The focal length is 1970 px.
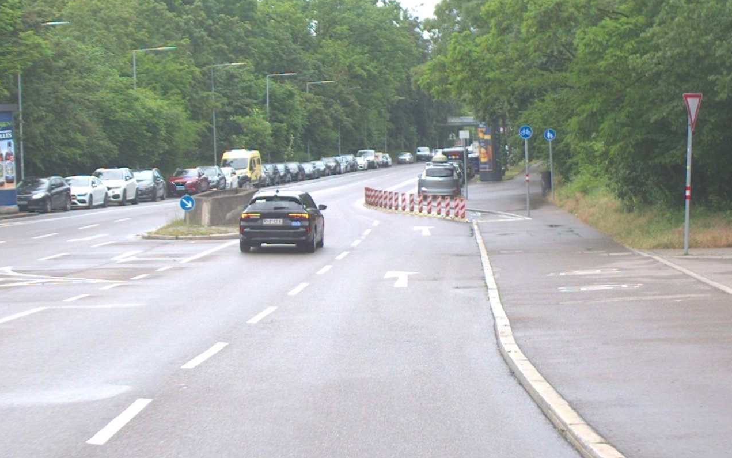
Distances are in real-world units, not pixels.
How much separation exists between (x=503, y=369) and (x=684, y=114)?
26.7 m

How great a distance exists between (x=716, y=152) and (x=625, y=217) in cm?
809

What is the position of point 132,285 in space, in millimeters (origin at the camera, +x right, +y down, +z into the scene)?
(-3911, 936, 32886)

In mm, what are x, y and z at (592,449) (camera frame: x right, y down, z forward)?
(1522, 1468, 13270)

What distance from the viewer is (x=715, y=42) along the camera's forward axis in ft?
140

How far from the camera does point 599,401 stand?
15195 millimetres

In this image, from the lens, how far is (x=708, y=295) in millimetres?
27738

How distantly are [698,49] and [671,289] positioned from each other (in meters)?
14.9

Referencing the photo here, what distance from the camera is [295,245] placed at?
147 feet

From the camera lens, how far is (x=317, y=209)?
44961mm

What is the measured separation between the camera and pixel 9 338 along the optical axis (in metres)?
22.4

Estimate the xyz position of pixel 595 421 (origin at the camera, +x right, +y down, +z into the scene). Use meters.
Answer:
(1.64, 1.37, 14.13)

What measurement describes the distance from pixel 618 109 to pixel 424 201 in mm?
23403

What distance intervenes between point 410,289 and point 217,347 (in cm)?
1045

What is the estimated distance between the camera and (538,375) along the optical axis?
1812cm

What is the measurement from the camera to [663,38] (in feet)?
153

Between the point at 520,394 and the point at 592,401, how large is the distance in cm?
161

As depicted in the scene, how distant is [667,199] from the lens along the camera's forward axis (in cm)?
5600
